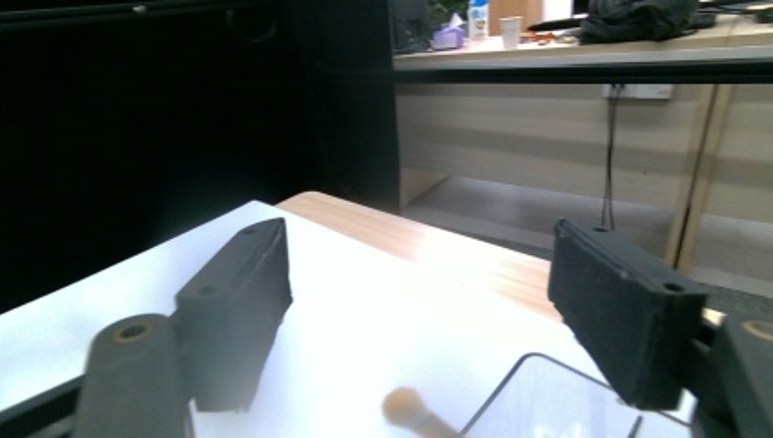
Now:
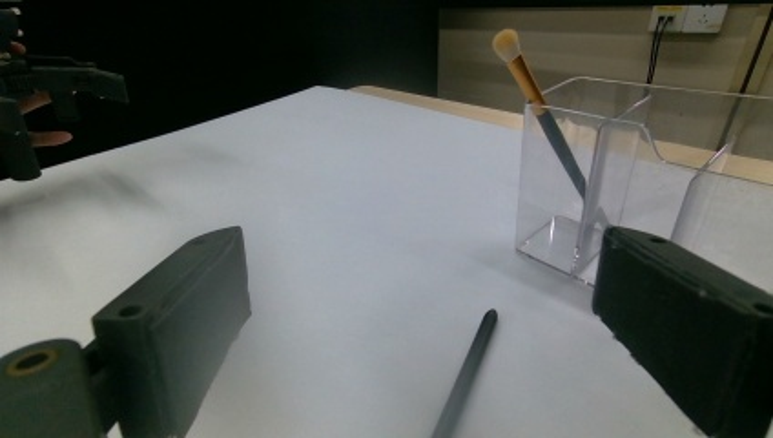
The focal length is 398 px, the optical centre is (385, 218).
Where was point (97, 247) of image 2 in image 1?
out of view
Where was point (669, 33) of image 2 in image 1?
[624, 99]
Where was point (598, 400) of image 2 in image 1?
out of view
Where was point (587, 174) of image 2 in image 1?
out of view
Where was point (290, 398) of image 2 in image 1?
out of view
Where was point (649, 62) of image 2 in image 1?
[608, 126]
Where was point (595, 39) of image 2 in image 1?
[552, 104]
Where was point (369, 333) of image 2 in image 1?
out of view
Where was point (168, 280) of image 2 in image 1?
on the gripper
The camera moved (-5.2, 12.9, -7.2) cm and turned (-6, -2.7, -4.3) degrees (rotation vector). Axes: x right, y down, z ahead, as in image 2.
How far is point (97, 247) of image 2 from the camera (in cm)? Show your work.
In image 1: out of view, so can't triangulate
Depth ~ 32.4 cm
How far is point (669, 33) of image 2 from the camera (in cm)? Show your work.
In image 1: (624, 99)
Lens distortion: small
Corrected for the turn = (624, 99) rotated by (6, 2.7, 4.3) degrees = (670, 68)
Shift in y = 68 - 33 = 35 px
Pixels from centre = 68 - 218 = -150 px
Depth = (focal length * move down - pixels from centre * move ahead) / shift = (398 * 12.9 - (-150) * (-7.2)) / 35 = (5134.2 - 1080) / 35 = 4054.2 / 35 = 115.8 cm
